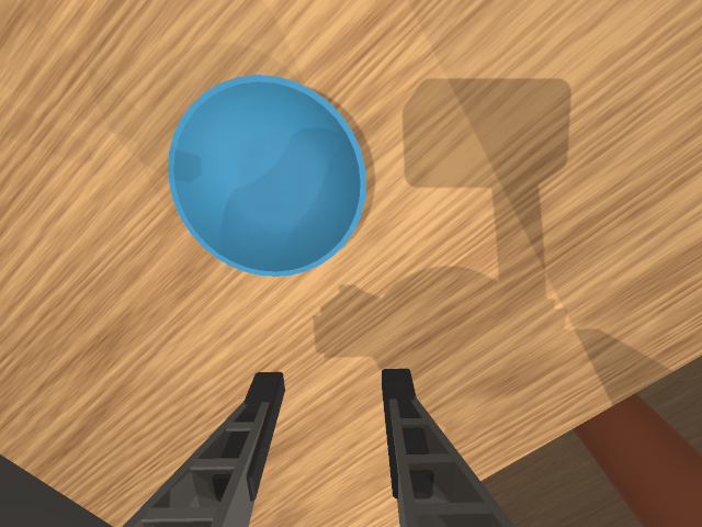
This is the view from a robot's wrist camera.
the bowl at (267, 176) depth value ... 20.9 cm
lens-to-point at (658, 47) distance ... 18.8 cm
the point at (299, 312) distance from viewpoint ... 24.4 cm
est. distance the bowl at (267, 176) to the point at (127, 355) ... 16.5 cm
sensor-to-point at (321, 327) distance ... 24.7 cm
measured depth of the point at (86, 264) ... 23.4 cm
